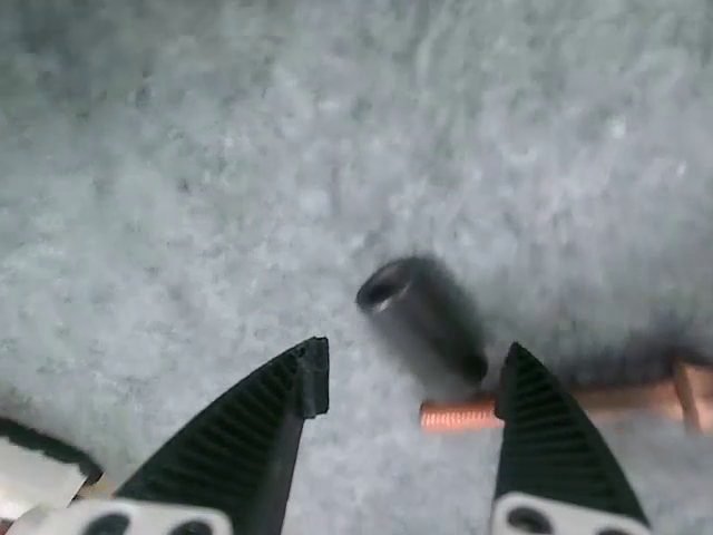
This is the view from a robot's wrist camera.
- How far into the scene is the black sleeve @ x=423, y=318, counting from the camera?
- I'd estimate 0.116 m.
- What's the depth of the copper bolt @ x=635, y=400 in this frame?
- Approximately 0.124 m.
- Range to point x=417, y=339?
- That's 0.118 m.
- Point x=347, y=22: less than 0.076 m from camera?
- No.
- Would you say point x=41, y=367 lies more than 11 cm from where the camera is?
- Yes.
